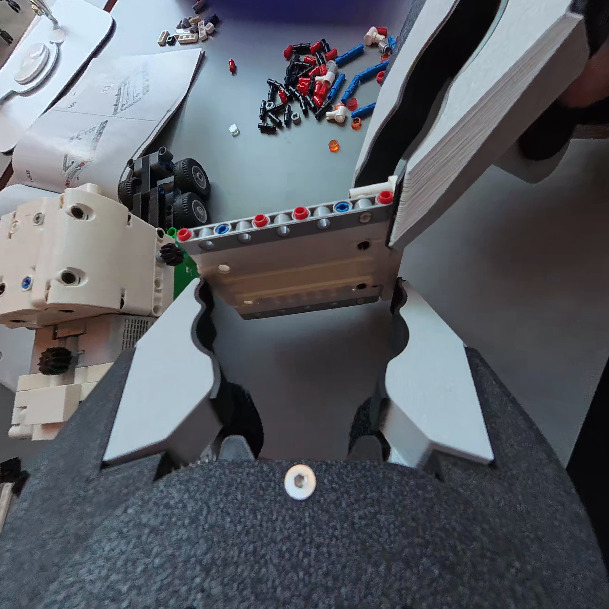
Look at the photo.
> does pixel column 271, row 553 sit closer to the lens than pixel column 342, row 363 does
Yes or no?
Yes.
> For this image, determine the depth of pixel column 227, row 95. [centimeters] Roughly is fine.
24
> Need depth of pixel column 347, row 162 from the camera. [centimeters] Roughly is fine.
19
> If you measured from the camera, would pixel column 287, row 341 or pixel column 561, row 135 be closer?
pixel column 561, row 135
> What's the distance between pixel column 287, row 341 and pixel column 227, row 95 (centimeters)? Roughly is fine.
24
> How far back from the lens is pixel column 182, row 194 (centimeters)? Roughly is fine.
20
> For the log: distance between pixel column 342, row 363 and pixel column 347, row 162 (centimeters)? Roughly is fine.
15
